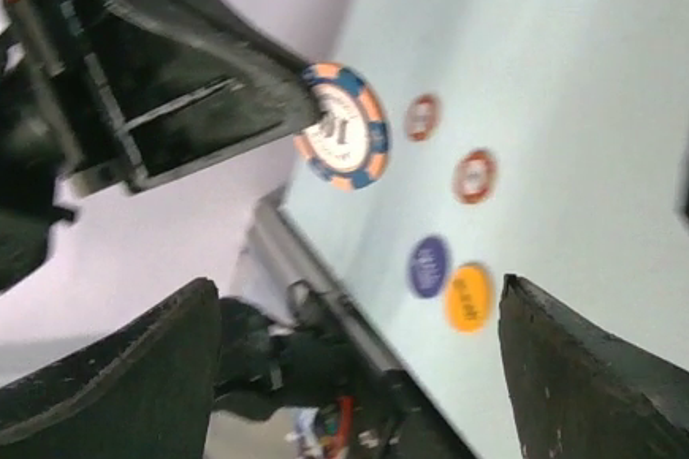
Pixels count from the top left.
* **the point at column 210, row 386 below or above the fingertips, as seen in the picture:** below
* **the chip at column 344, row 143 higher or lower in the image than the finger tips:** higher
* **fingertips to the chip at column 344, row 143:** 7cm
